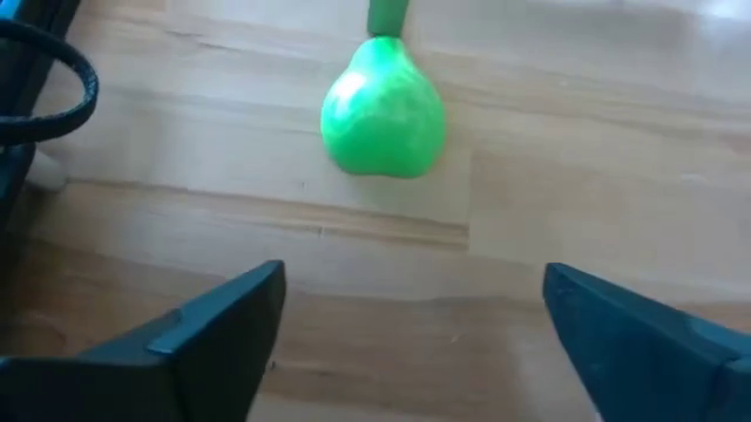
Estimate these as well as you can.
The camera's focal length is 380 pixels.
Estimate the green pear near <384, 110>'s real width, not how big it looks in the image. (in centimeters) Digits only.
4.3
